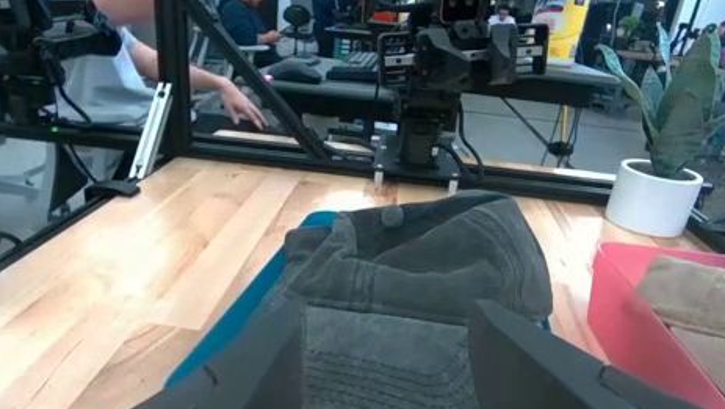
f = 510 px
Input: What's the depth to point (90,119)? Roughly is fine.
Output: 818 mm
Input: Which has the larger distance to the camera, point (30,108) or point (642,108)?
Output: point (30,108)
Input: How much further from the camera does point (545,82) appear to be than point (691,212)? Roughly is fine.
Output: 378 mm
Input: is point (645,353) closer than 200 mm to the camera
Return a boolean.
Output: false
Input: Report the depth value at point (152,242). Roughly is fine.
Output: 501 mm
